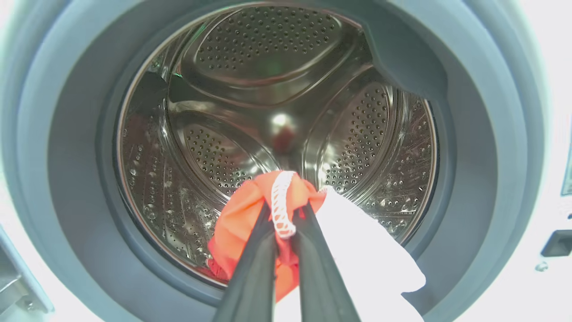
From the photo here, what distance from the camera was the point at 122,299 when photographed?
20.3cm

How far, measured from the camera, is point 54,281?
0.182 meters

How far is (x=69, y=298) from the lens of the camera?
19.1cm

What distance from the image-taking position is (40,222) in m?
0.156

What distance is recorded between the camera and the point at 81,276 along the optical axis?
18.3 cm

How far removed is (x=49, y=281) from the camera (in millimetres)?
182

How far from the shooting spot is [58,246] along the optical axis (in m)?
0.167

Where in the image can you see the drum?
(268, 58)
